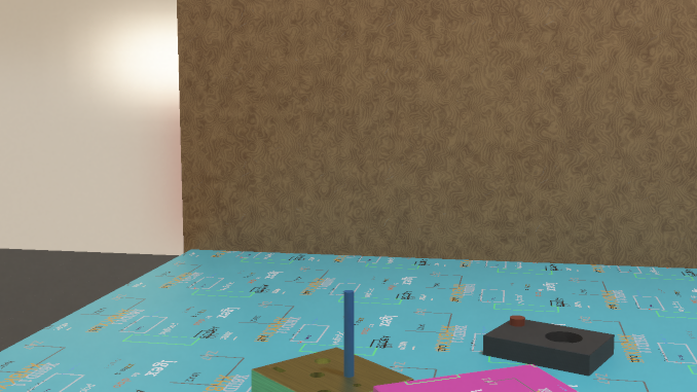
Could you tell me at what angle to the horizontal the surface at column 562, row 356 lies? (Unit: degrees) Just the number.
89

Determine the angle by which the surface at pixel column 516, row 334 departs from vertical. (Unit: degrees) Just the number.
90

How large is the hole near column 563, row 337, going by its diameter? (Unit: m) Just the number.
0.035

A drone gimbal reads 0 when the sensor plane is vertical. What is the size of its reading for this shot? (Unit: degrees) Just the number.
8

